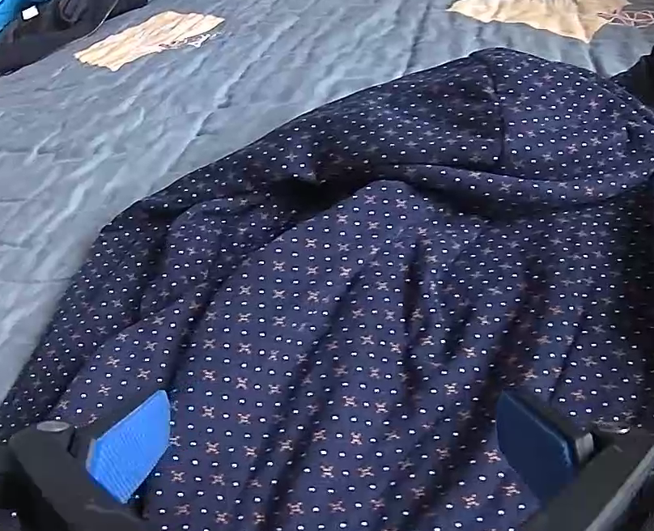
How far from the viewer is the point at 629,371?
226mm

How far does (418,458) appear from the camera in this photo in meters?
0.224

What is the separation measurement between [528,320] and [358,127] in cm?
14.6

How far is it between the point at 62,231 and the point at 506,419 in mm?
372

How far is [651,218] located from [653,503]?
24.5 centimetres

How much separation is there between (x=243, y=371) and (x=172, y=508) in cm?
6.7

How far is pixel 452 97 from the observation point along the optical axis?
33.3cm

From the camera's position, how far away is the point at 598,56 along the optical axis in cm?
48.7

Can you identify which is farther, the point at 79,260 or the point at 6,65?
the point at 6,65

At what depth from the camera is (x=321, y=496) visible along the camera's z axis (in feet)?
0.700

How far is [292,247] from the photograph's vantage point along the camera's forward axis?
291mm

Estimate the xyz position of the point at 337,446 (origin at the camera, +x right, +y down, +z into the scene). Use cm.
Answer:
(0.4, 7.1, 23.0)

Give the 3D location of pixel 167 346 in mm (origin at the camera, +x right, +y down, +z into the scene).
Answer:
(-74, 38, 271)

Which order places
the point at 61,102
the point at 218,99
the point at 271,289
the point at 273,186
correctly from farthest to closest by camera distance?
the point at 61,102 → the point at 218,99 → the point at 273,186 → the point at 271,289

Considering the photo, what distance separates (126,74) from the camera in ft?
2.108

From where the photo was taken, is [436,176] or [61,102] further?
[61,102]

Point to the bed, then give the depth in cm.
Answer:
(260, 56), 60.9 cm

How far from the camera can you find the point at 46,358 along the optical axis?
302 millimetres
